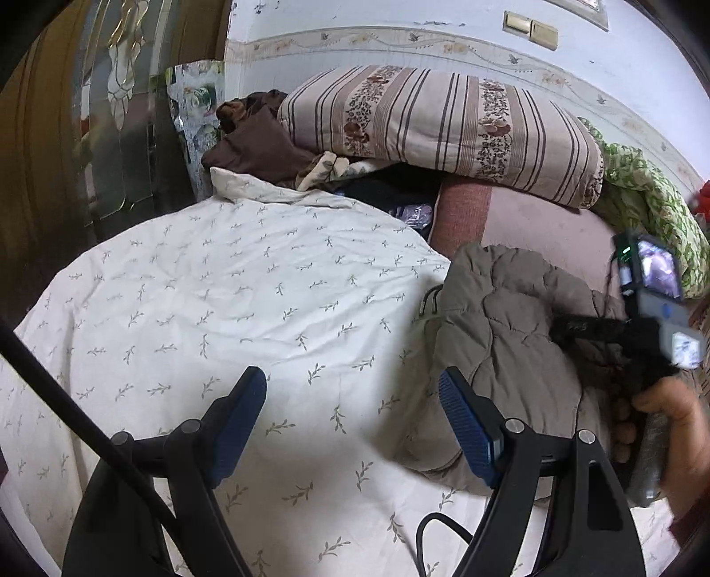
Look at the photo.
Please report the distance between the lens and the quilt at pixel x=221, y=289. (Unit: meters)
0.338m
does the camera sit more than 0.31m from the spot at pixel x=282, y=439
No
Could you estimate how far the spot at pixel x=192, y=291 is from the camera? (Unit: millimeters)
321mm
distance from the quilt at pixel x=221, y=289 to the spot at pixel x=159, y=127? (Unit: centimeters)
76.0cm
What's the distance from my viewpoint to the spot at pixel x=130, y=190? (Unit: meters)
0.609m
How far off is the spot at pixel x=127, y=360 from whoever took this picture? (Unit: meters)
0.212m
